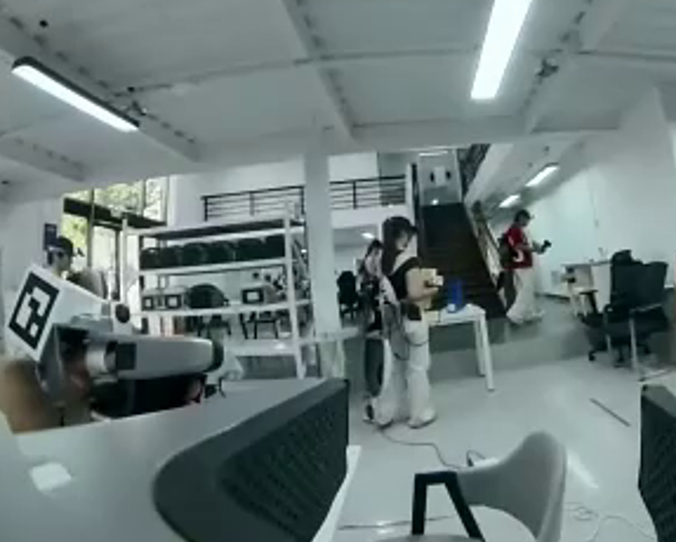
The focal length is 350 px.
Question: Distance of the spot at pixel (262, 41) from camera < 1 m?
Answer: No

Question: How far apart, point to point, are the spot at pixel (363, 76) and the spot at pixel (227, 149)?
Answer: Approx. 2.12 m

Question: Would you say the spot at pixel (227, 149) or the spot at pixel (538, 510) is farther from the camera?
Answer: The spot at pixel (227, 149)

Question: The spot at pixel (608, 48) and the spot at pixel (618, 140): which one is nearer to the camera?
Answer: The spot at pixel (608, 48)

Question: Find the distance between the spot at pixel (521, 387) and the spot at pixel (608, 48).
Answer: Approx. 3.18 m

